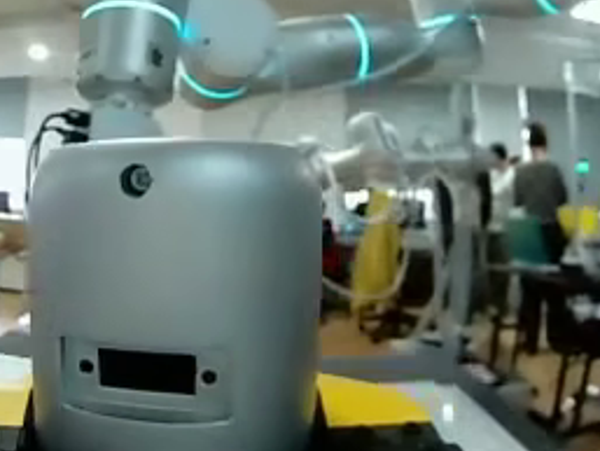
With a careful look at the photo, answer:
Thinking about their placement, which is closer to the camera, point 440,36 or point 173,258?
point 173,258

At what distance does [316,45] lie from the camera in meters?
0.59

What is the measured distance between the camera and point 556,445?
383 mm

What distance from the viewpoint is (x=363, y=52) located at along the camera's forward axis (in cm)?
62.2

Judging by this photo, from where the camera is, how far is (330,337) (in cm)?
375.8

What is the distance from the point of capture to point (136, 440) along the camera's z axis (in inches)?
2.74

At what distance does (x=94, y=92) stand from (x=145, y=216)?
39.2 centimetres

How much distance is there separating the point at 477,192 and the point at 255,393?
7.024 feet

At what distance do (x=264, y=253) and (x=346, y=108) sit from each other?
206.57 inches

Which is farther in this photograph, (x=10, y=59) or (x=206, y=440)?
(x=10, y=59)

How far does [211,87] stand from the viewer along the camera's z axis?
0.54m

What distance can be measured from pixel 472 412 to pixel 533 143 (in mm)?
3288

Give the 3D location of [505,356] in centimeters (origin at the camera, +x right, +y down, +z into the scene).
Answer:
(129.9, 81.7, 281.9)

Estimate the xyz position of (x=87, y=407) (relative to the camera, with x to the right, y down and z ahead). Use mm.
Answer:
(-32, 30, 70)

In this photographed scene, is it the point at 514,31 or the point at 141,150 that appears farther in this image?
the point at 514,31

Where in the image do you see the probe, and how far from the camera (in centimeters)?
[176, 290], 7.0 centimeters

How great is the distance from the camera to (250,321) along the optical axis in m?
0.07

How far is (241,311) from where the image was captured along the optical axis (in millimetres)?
73
